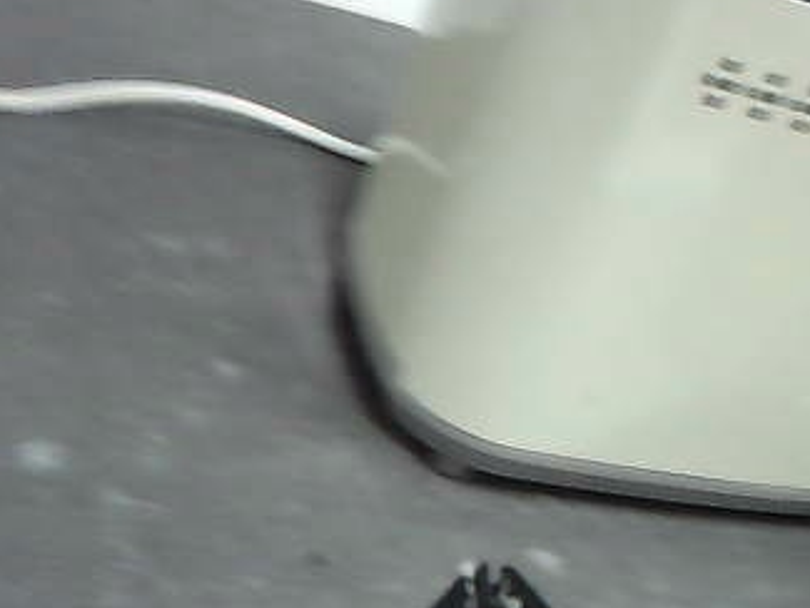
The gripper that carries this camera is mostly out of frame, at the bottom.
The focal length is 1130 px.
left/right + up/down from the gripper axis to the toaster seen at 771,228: 76 millimeters right, 3 millimeters up.
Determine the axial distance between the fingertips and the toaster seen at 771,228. 184 millimeters.
